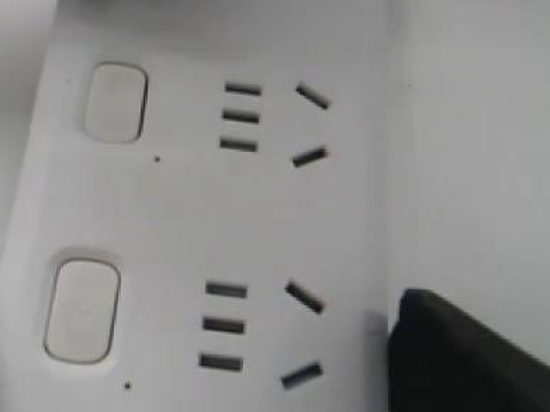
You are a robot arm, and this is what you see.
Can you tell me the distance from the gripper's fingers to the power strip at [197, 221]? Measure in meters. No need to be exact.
0.03 meters
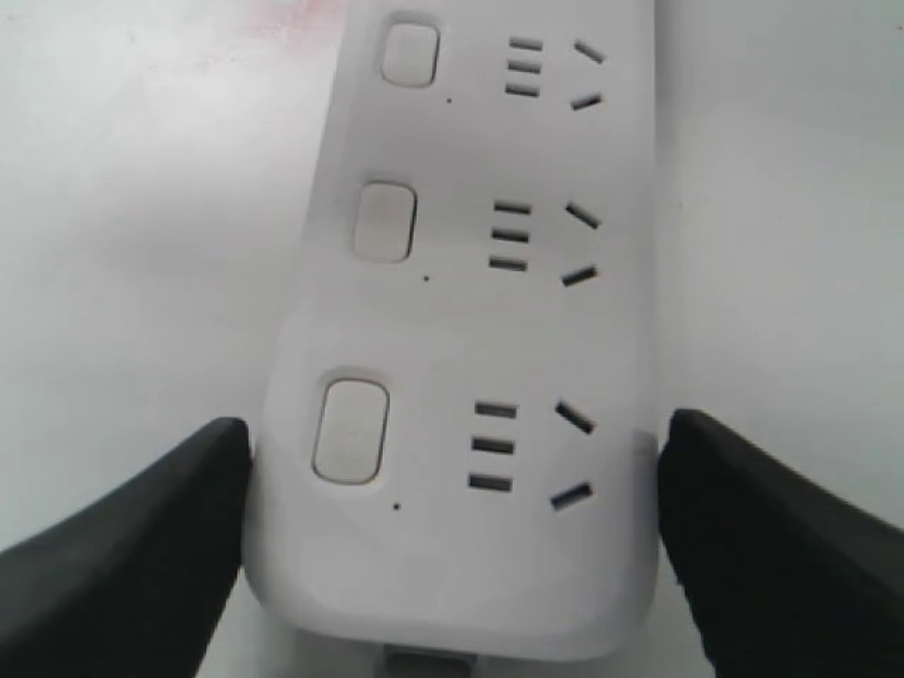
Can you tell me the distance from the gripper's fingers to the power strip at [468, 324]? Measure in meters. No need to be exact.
0.03 meters
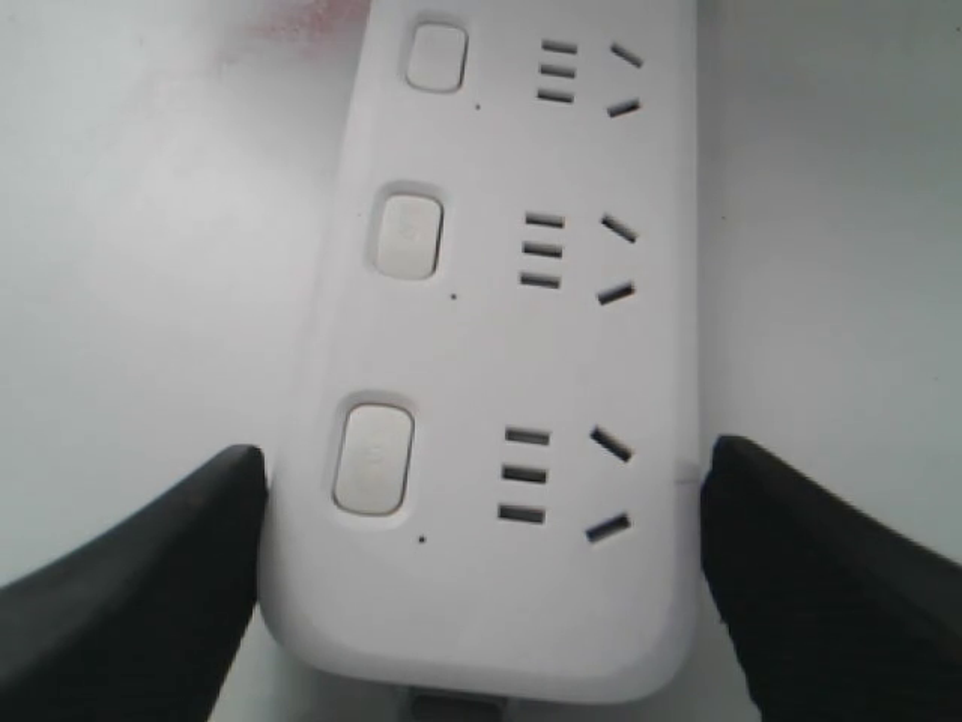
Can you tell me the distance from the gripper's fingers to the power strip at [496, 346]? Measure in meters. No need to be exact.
0.03 meters
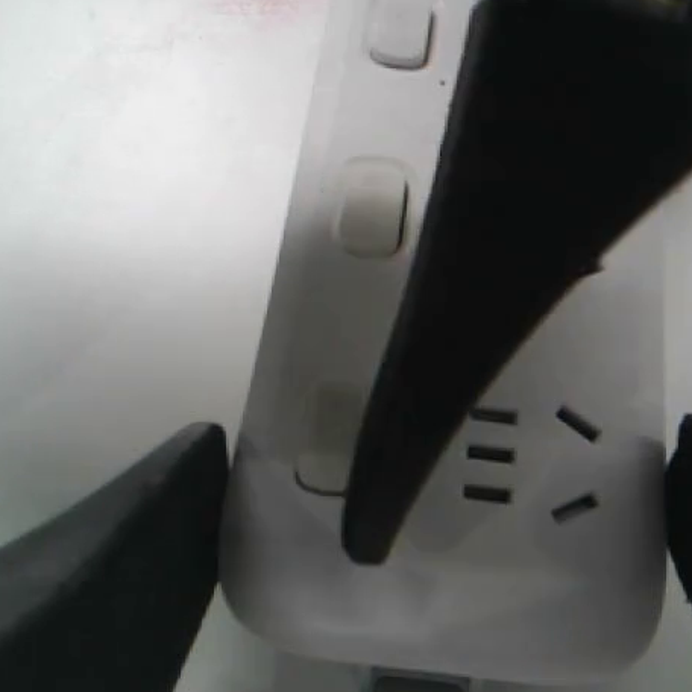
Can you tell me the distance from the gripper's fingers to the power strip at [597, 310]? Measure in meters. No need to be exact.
0.04 meters
